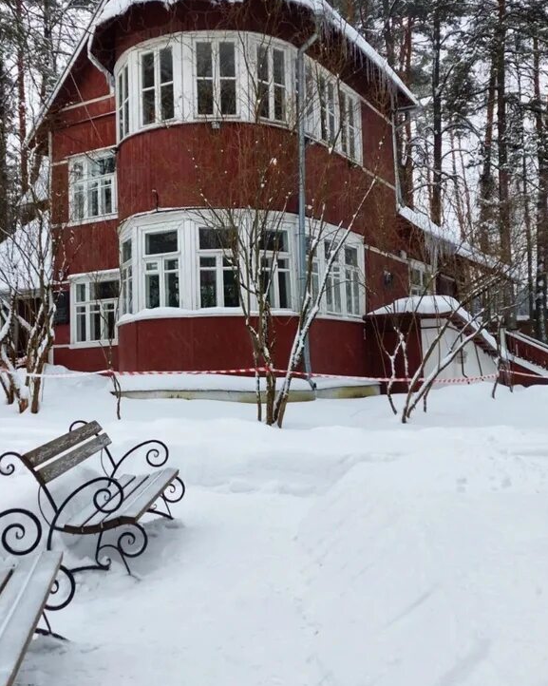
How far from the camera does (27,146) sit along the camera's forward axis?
12.0 metres

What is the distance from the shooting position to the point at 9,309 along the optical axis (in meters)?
12.2

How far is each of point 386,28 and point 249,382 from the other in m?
18.0

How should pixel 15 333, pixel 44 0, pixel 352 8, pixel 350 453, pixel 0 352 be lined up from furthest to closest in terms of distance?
pixel 352 8
pixel 15 333
pixel 0 352
pixel 350 453
pixel 44 0

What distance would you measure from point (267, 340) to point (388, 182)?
8.14 meters

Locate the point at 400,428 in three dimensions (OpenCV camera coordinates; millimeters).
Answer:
(1552, 1051, 8955)

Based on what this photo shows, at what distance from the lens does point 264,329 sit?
385 inches

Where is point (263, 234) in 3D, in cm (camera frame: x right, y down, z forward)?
(-15, -150, 960)

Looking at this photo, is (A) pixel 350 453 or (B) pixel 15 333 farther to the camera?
(B) pixel 15 333

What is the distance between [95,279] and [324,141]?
20.3ft

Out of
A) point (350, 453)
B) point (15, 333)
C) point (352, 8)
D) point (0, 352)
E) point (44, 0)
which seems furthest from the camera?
point (352, 8)

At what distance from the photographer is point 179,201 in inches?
519

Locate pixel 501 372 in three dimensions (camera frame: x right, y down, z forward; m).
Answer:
(5.41, 0.68, 17.32)

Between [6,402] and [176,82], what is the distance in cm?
688

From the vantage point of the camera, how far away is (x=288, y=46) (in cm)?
1382

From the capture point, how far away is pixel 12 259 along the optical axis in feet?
40.8

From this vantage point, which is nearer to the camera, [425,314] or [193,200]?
[193,200]

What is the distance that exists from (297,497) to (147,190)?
8.60 meters

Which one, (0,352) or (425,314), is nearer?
(0,352)

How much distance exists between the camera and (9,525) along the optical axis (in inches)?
195

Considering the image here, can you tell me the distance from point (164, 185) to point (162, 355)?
3285 mm

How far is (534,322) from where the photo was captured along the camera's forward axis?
26296mm

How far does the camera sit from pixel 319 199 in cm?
1147
